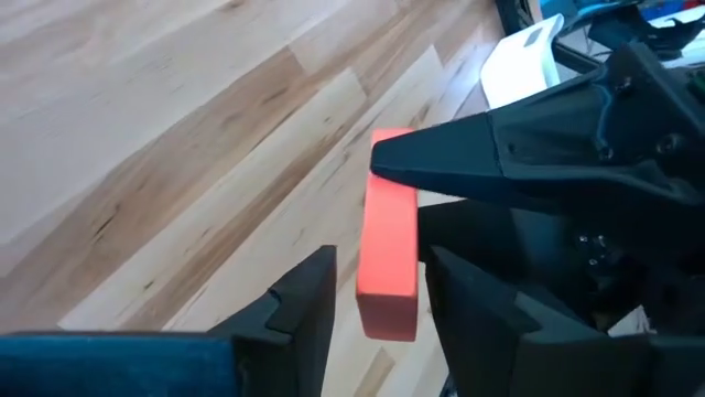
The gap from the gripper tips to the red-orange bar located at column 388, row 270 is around 2.3 centimetres.
